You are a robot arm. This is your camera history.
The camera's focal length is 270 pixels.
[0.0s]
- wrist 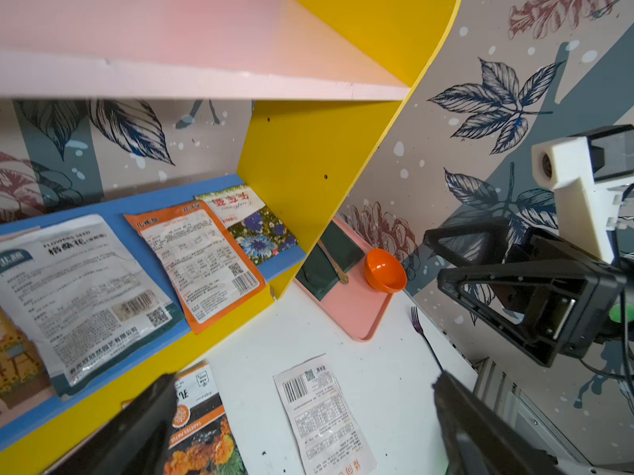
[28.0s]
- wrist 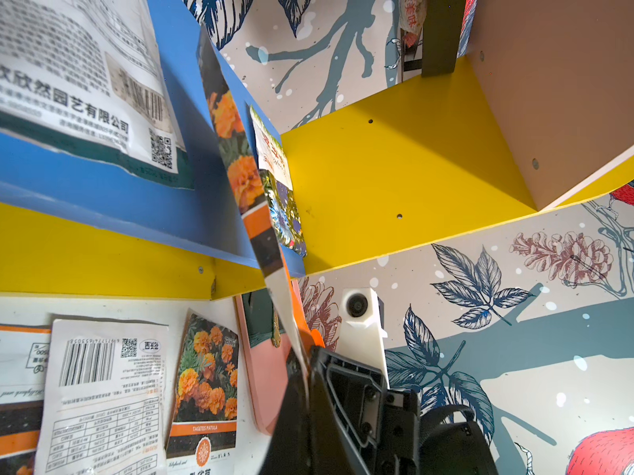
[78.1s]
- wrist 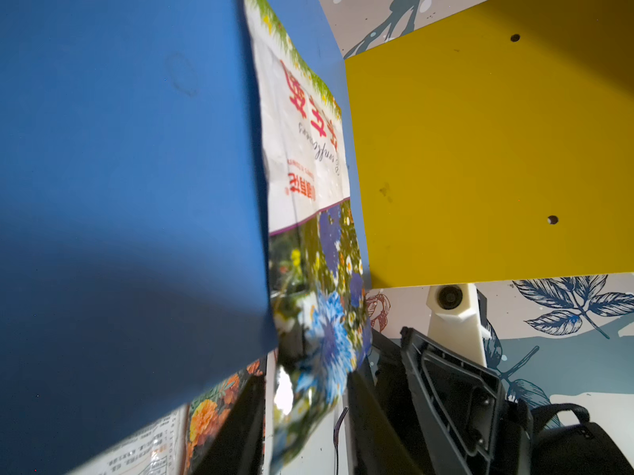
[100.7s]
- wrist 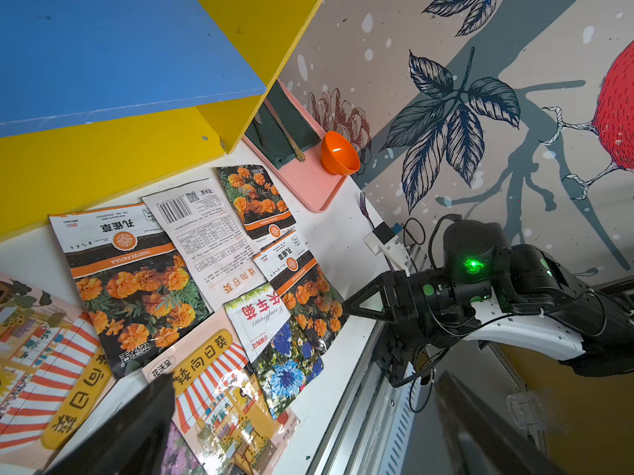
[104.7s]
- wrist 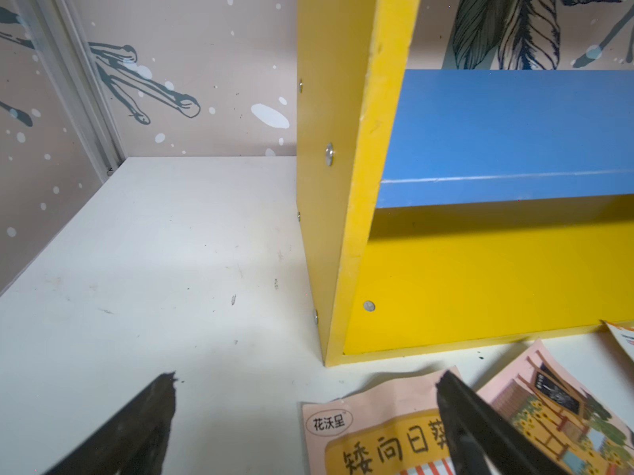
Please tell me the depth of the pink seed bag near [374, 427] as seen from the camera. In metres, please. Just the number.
0.166
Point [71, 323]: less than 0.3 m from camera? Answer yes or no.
yes
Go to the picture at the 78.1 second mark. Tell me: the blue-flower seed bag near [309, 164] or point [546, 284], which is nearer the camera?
blue-flower seed bag near [309, 164]
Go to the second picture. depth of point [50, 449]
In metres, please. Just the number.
0.173
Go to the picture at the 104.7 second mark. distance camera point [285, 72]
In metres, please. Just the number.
0.408
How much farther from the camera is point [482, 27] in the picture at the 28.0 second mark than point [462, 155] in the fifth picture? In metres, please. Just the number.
0.162
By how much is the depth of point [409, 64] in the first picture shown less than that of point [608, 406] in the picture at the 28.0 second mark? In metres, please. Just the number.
0.256
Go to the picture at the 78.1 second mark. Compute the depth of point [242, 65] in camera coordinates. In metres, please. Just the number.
0.081
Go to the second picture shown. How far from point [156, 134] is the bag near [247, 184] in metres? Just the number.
0.068
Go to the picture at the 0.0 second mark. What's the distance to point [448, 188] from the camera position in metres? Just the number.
0.659
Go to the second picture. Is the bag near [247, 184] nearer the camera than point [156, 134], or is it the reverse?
bag near [247, 184]
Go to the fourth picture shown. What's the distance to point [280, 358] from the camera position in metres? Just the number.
0.368
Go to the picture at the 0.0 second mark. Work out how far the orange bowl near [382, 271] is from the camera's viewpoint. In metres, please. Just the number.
0.678
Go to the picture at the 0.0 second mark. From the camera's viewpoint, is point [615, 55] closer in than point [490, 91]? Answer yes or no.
yes
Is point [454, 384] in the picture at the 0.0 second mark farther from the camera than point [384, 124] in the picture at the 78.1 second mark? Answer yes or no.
no
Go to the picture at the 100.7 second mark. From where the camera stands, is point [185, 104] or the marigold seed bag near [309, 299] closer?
point [185, 104]
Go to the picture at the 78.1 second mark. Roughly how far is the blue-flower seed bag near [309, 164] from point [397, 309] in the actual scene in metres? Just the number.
0.567
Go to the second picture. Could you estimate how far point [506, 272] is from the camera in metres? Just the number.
0.622
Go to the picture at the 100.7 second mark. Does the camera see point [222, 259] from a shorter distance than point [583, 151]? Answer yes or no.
yes
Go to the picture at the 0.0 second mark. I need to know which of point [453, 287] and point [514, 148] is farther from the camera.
point [514, 148]
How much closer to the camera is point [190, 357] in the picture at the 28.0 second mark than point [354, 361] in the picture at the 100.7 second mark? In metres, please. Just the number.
0.148
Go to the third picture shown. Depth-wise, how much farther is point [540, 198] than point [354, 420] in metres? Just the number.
0.105
